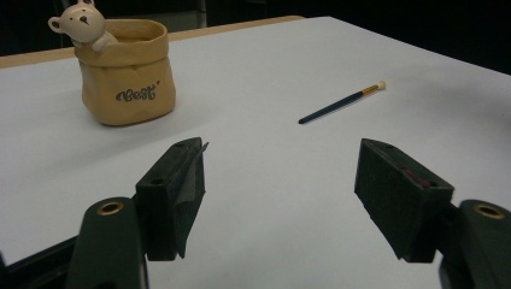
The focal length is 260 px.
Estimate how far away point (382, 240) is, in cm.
18.0
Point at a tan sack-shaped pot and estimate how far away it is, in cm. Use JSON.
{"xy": [128, 90], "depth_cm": 22.7}
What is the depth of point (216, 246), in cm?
16.6
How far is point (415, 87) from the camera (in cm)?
37.7
